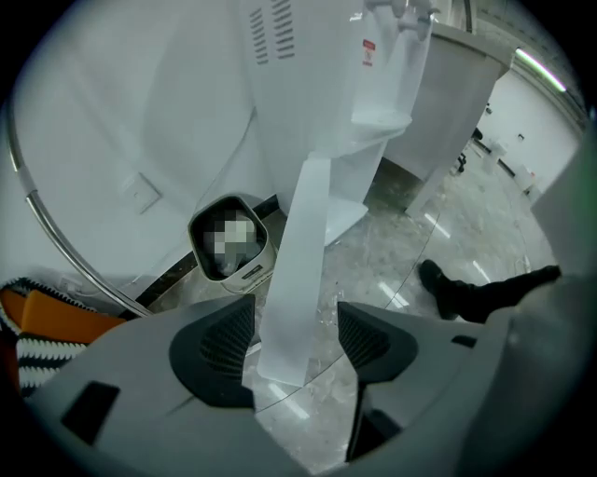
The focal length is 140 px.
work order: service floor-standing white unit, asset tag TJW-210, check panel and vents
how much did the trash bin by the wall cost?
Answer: can't tell, the photo doesn't show what the bin cost.
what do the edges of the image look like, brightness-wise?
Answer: dark, blacked-out corners
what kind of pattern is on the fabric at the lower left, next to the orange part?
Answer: it has black and white stripes.
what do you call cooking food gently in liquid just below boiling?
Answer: simmering
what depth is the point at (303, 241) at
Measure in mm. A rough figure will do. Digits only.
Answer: 152
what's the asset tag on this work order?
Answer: TJW-210
